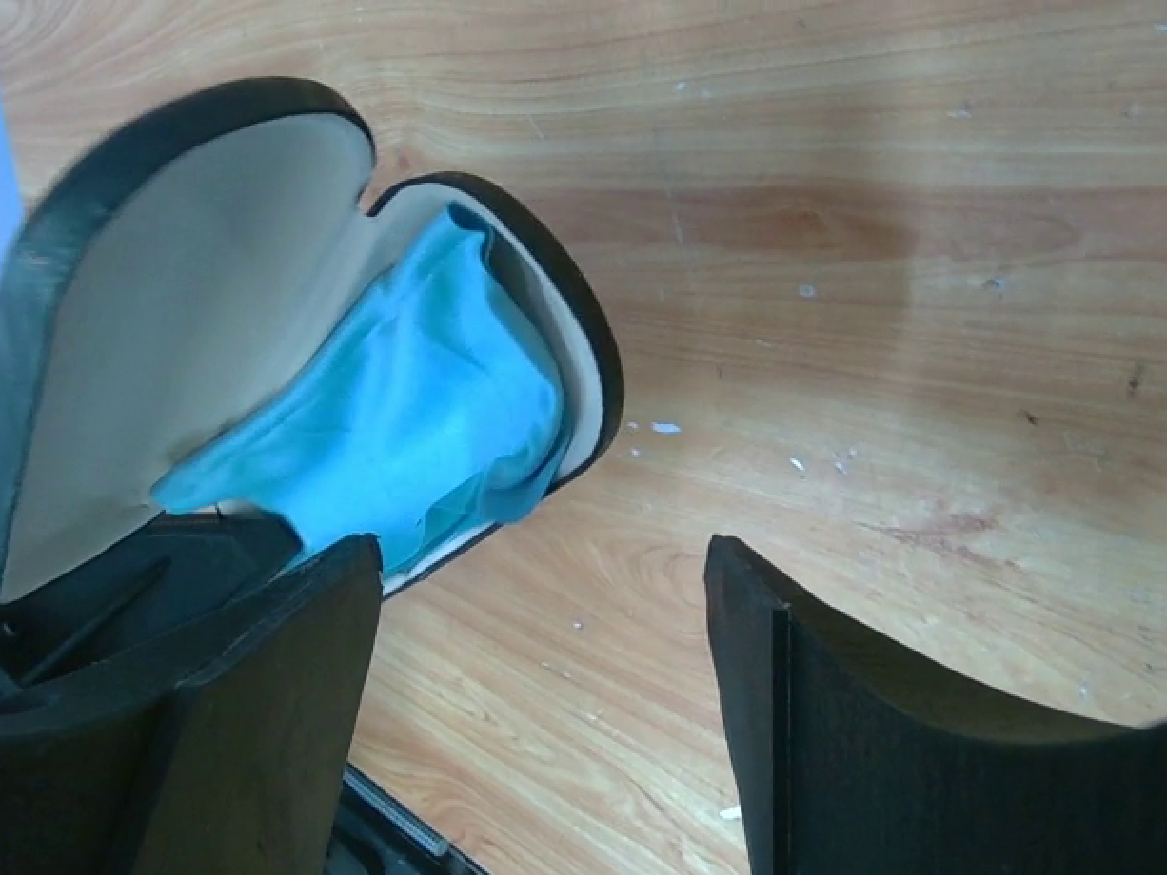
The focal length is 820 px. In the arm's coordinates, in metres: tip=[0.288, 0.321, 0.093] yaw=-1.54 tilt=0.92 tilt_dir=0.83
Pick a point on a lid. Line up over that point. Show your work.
Lid: at (197, 255)
Where the gripper would land: (757, 471)
Gap right in the image ~ -0.032 m
Gap up in the image ~ 0.054 m
Image right, in the arm's axes = (cos(yaw), sin(yaw)) = (cos(-1.54), sin(-1.54)) = (0.031, -1.000)
Image up, in the arm's axes = (-sin(yaw), cos(yaw)) = (1.000, 0.031)
Move = gap right * image right + gap up * image up = -0.032 * (0.031, -1.000) + 0.054 * (1.000, 0.031) = (0.053, 0.034) m
New position = tip + move = (0.288, 0.321) + (0.053, 0.034) = (0.341, 0.355) m
Distance to move = sqrt(0.053**2 + 0.034**2) = 0.063 m
Lined up before the move (within 0.02 m)? 0.063 >= 0.02, so no
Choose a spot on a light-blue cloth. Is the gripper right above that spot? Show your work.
Light-blue cloth: at (404, 447)
Where the gripper would land: (757, 471)
Gap right in the image ~ -0.044 m
Gap up in the image ~ 0.011 m
Image right, in the arm's axes = (cos(yaw), sin(yaw)) = (cos(-1.54), sin(-1.54)) = (0.031, -1.000)
Image up, in the arm's axes = (-sin(yaw), cos(yaw)) = (1.000, 0.031)
Move = gap right * image right + gap up * image up = -0.044 * (0.031, -1.000) + 0.011 * (1.000, 0.031) = (0.010, 0.044) m
New position = tip + move = (0.288, 0.321) + (0.010, 0.044) = (0.298, 0.365) m
Distance to move = sqrt(0.010**2 + 0.044**2) = 0.045 m
Lined up (within 0.02 m)? 0.045 >= 0.02, so no
